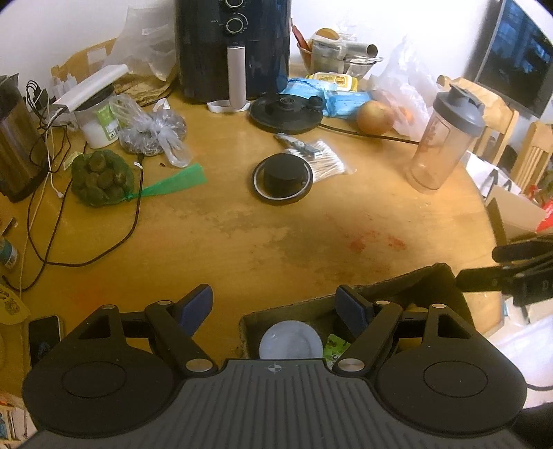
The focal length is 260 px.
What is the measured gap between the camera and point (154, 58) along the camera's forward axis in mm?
470

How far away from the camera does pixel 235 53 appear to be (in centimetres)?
38.0

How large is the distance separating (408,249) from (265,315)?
9.72 inches

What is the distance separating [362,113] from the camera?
17.86 inches

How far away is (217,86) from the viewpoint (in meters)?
0.480

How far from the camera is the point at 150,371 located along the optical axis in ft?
0.178

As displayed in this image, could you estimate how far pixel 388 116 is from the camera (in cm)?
44.1

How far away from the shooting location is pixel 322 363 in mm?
62

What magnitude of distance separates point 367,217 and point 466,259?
19.4cm

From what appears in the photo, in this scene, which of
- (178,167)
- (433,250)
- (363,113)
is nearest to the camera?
(433,250)

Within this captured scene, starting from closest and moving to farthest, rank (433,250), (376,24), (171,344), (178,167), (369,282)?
(171,344), (369,282), (433,250), (178,167), (376,24)

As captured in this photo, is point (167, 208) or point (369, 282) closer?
point (369, 282)

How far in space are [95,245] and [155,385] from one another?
1.169 feet

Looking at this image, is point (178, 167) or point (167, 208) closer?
point (167, 208)

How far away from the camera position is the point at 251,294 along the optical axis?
29.6 cm

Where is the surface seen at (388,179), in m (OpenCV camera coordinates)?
(0.203, -0.092, 0.420)

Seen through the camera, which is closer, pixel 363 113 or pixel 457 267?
pixel 457 267

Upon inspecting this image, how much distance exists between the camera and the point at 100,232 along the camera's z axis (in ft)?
1.073

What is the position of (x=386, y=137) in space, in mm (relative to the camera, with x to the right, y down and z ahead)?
(221, -183, 449)

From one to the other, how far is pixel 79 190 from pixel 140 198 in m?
0.120

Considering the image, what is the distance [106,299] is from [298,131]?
42.5cm

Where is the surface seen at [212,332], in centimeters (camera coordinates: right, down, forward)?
(-7.0, 11.5, 26.8)

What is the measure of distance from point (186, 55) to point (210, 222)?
1.222 feet
